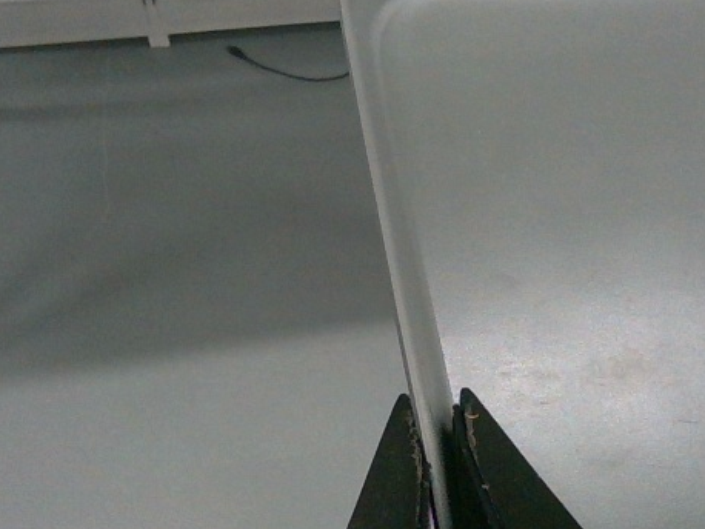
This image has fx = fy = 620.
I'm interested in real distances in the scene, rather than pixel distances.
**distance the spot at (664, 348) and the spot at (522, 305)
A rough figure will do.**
It's about 3 centimetres.

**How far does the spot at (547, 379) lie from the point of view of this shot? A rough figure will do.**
It's 11 centimetres away.

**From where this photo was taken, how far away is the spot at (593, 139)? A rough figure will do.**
It's roughly 14 centimetres from the lens.

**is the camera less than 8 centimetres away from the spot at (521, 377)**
No

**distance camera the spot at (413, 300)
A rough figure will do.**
11 centimetres or so.

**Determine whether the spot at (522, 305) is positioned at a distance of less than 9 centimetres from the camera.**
No

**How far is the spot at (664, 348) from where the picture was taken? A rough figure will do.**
It's 11 centimetres away.

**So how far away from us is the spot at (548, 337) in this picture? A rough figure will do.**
I'd estimate 11 centimetres.

